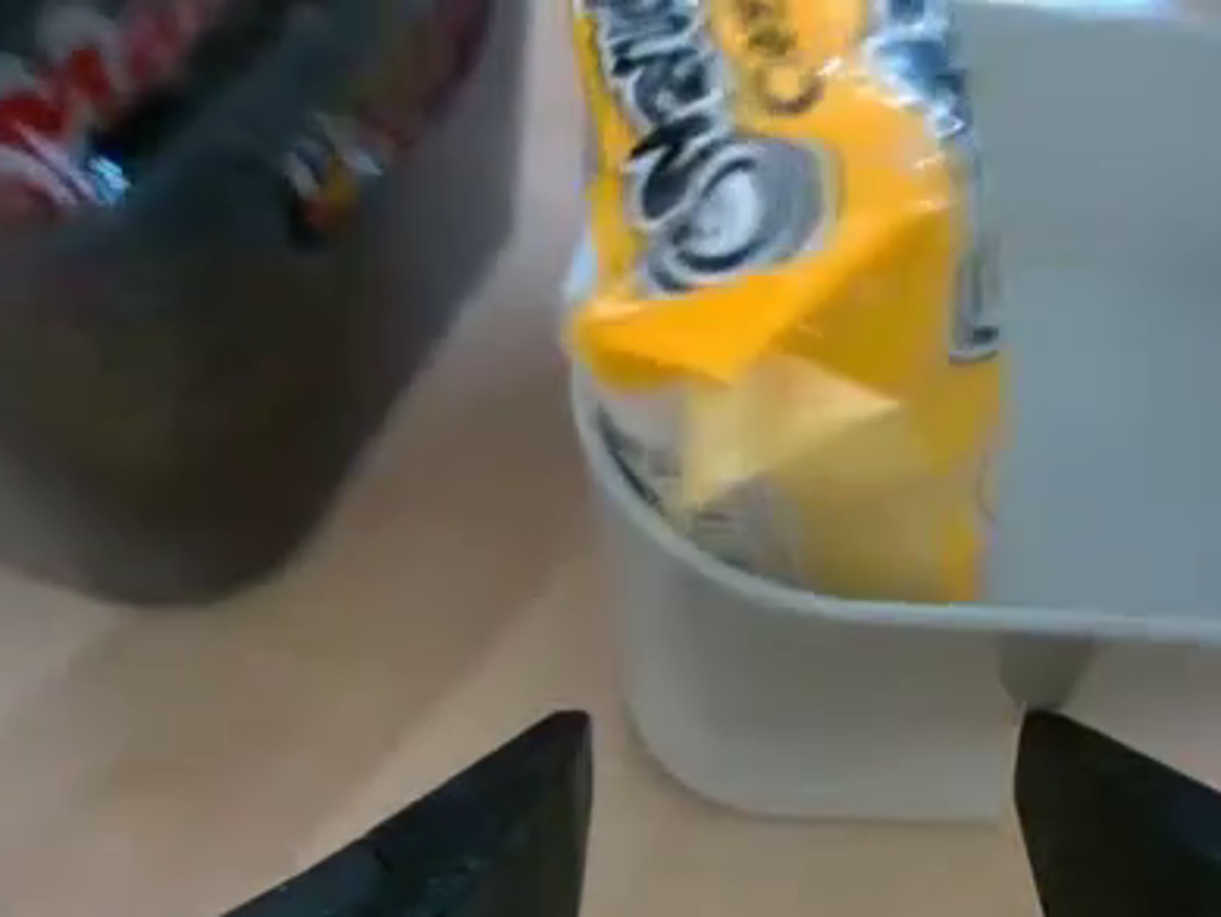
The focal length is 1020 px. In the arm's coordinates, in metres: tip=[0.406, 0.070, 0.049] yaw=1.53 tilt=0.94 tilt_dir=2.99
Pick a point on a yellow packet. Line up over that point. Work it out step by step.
Yellow packet: pixel (790, 283)
Where the gripper would land: (725, 886)
Offset right in the picture ≈ -0.008 m, ignoring height (the point only appears right of the landing spot because of the viewpoint)
Offset up in the picture ≈ 0.028 m
Picture right, in the arm's axes = (cos(yaw), sin(yaw)) = (cos(1.53), sin(1.53)) = (0.041, 0.999)
Picture up, in the arm's axes = (-sin(yaw), cos(yaw)) = (-0.999, 0.041)
Move = offset right × picture right + offset up × picture up = -0.008 × (0.041, 0.999) + 0.028 × (-0.999, 0.041) = (-0.028, -0.007) m
Target = tip + move = (0.406, 0.070) + (-0.028, -0.007) = (0.378, 0.063) m
Distance to move = √((-0.028)² + (-0.007)²) = 0.029 m
Lined up before moving (within 0.02 m)? 0.029 ≥ 0.02, so no
